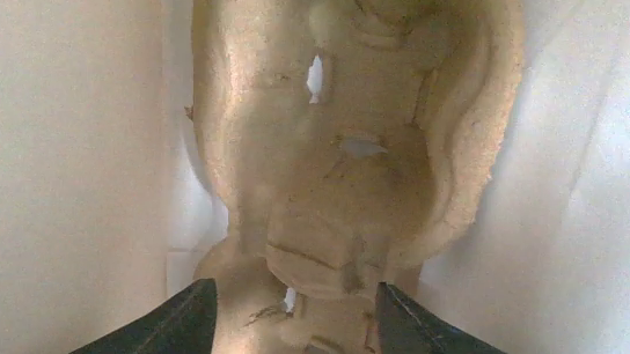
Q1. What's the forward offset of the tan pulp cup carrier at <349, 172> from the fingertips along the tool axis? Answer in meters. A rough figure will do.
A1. 0.03 m.

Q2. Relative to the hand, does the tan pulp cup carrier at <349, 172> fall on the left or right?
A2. Right.

